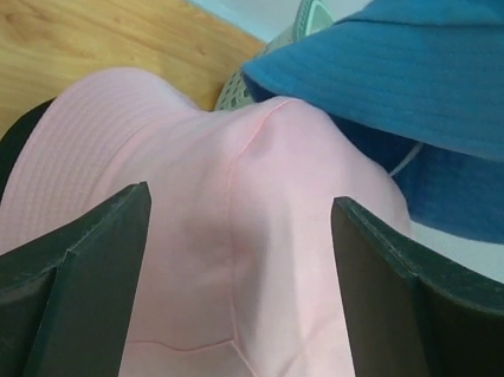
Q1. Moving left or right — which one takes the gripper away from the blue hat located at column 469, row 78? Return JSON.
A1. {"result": "left"}

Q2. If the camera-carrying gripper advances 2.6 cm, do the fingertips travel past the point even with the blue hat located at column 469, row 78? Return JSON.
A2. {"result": false}

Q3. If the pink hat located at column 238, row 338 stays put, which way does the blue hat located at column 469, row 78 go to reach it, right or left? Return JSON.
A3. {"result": "left"}

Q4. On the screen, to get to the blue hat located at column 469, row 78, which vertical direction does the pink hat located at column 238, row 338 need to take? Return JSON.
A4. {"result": "up"}

